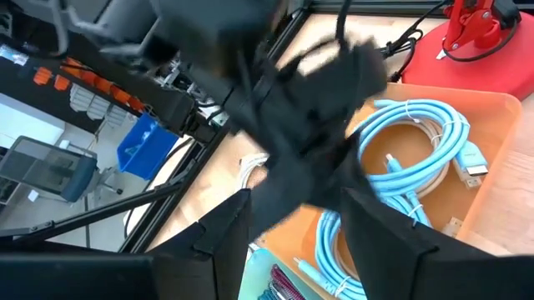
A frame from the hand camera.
The orange tray at x=490, y=109: how far in front of the fingers, along the direction the hand points?
A) 3.5 inches
B) 6.9 inches
C) 0.9 inches
D) 1.8 inches
-> B
Do we move right or left to line up with the orange tray at x=490, y=109?
A) left
B) right
-> B
